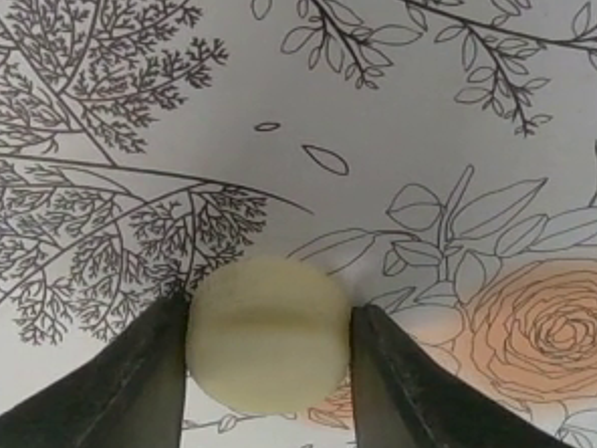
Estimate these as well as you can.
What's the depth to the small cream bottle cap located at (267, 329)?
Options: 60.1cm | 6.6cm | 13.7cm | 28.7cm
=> 13.7cm
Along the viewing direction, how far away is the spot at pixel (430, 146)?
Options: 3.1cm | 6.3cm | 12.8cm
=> 12.8cm
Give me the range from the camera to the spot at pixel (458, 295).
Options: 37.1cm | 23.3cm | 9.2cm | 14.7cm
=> 14.7cm
